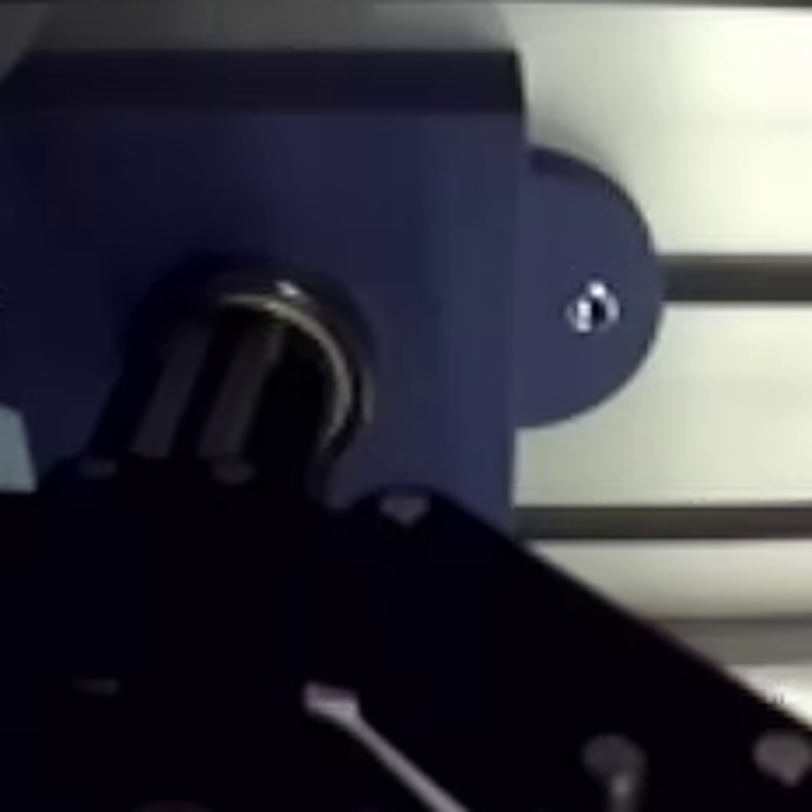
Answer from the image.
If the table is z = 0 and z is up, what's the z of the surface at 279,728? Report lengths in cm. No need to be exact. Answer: 12 centimetres
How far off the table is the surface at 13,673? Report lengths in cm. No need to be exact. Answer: 12 centimetres
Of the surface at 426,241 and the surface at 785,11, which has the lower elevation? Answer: the surface at 785,11
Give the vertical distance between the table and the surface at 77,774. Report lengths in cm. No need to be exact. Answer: 13 centimetres
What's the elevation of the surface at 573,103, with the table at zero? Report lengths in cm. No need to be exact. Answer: 0 centimetres
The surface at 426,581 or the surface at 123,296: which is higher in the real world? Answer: the surface at 426,581
